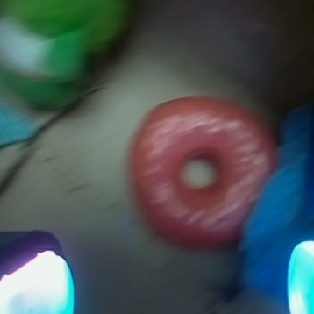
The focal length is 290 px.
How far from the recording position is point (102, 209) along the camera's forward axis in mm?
111

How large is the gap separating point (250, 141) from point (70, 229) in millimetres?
72

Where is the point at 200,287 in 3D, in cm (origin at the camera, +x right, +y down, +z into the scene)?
(1.7, 5.1, 11.2)

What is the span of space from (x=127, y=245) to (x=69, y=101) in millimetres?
58

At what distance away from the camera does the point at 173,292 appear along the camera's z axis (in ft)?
0.363

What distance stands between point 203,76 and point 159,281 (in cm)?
8.2

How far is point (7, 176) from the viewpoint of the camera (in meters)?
0.107

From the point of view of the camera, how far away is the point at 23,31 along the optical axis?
2.98 inches

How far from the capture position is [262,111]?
11.1 cm

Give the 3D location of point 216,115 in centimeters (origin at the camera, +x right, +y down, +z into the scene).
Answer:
(2.0, -1.4, 9.9)

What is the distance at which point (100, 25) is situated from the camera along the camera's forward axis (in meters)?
0.079

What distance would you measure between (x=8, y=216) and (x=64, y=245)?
0.076 ft

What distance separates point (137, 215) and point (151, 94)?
4.8 cm

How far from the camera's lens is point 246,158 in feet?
0.321

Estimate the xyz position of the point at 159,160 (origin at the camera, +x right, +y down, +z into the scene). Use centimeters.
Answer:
(0.1, 0.1, 9.8)

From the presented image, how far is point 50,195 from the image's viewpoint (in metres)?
0.109

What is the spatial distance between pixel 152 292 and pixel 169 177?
0.151 ft

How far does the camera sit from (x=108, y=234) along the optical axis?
0.362ft
